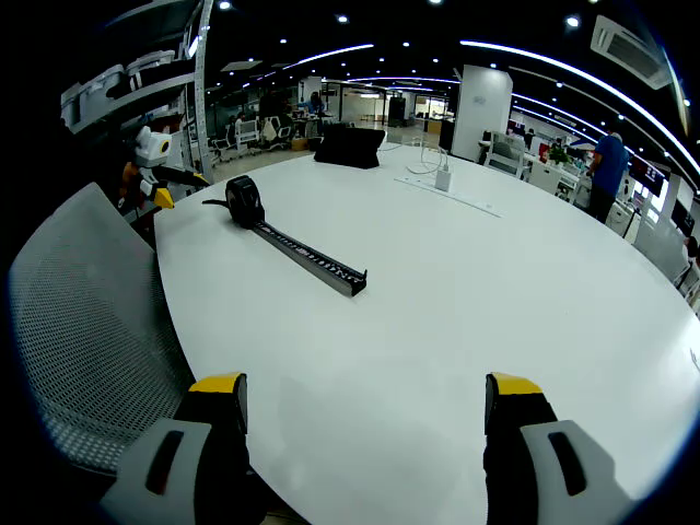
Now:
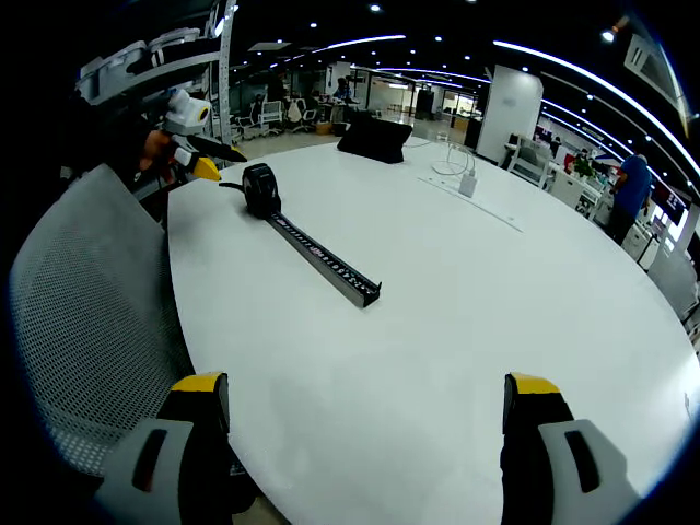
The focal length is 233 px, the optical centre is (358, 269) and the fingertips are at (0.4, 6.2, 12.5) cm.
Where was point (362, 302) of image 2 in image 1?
[350, 292]
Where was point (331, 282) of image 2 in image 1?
[319, 277]
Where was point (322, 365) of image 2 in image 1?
[318, 364]
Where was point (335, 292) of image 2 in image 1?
[323, 286]
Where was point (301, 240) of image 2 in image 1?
[286, 243]
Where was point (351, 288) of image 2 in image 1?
[338, 279]
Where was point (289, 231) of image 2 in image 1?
[274, 236]
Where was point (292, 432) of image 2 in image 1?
[295, 436]
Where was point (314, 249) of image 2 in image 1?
[300, 250]
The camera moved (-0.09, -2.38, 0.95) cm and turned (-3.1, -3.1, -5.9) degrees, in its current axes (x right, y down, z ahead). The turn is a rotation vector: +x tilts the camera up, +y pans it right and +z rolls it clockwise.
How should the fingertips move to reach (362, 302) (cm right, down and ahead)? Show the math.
In image 1: (350, 292)
Lens distortion: small
Corrected for the turn = (350, 292) rotated by (3.1, 3.1, 5.9) degrees = (361, 279)
Shift in y = 279 - 302 = -23 px
Pixels from centre = 279 - 269 = 10 px
Depth = (focal length * move down - pixels from centre * move ahead) / shift = (233 * (-2.38) - 10 * 0.95) / (-23) = (-554.54 - 9.5) / (-23) = -564.04 / (-23) = 24.5 cm
Right of the camera = (x - centre x) * depth / focal length = (362 - 358) * 24.5 / 233 = 0.4 cm
Down from the camera = (y - centre y) * depth / focal length = (302 - 269) * 24.5 / 233 = 3.5 cm
From the fingertips = (right, down, depth) - fingertips = (0.4, 3.5, 24.5) - (0.4, 6.2, 12.5) = (0.0, -2.7, 12.0) cm
Between the fingers? no
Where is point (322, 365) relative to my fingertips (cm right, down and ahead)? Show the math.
In image 1: (318, 364)
Lens distortion: too large to triangulate
Depth ~ 19.6 cm
Right of the camera ~ -3.3 cm
Down from the camera ~ 8.8 cm
From the fingertips = (right, down, depth) - fingertips = (-3.3, 8.8, 19.6) - (0.4, 6.2, 12.5) = (-3.7, 2.6, 7.1) cm
Between the fingers? no
